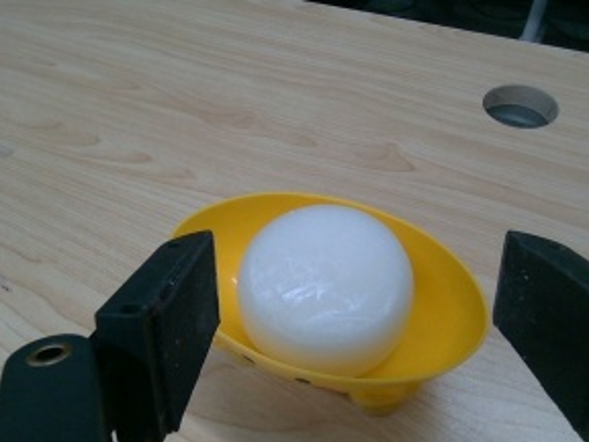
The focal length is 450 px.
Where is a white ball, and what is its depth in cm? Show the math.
Location: (326, 281)
Endpoints: (240, 268), (410, 306)
Apparent span = sqrt((410 - 240)^2 + (306 - 268)^2) = 174 px
Actual span ≈ 6.3 cm
Depth = focal length * actual span / apparent span = 450 * 6.3 / 174 = 16.3 cm
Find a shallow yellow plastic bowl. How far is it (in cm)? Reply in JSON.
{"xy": [446, 330], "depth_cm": 16.6}
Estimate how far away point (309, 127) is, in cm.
30.9
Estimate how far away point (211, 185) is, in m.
0.281
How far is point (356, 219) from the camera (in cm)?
17.3
